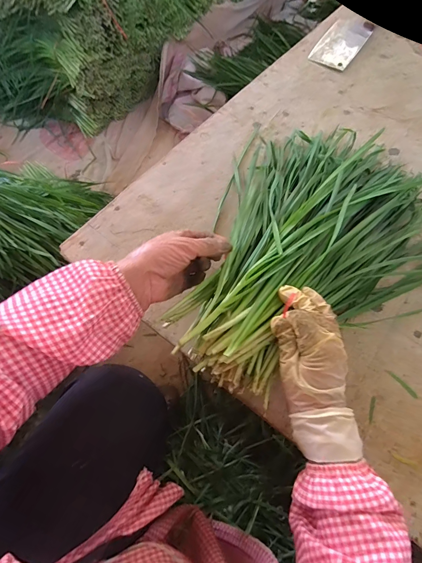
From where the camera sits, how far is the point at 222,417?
0.697 metres

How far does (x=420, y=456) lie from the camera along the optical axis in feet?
1.213

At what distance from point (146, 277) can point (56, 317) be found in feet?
0.286

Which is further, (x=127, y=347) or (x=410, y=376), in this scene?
(x=127, y=347)

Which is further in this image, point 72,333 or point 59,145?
point 59,145

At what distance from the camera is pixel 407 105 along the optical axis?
2.053 ft

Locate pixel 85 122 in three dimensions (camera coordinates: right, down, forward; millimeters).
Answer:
(-425, -539, 1063)

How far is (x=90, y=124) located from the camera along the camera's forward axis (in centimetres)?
106.2

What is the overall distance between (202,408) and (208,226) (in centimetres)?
43.6

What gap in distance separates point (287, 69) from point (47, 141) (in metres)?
0.830

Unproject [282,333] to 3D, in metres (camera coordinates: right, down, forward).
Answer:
(0.074, 0.054, 0.326)

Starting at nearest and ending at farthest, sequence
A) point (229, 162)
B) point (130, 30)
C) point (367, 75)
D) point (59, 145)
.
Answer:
point (229, 162), point (367, 75), point (130, 30), point (59, 145)

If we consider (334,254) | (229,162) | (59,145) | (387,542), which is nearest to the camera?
(387,542)

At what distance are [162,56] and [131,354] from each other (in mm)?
976

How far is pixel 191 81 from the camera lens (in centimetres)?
104.5

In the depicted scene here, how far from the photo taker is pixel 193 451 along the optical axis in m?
0.666

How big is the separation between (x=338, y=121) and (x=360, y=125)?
1.60 inches

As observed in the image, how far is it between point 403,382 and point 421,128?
19.40 inches

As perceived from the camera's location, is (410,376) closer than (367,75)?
Yes

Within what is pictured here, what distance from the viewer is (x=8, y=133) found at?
1.086 meters

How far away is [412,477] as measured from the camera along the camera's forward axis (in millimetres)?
361

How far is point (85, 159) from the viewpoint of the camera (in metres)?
1.045

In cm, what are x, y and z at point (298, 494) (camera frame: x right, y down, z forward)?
(8.1, 19.7, 29.1)
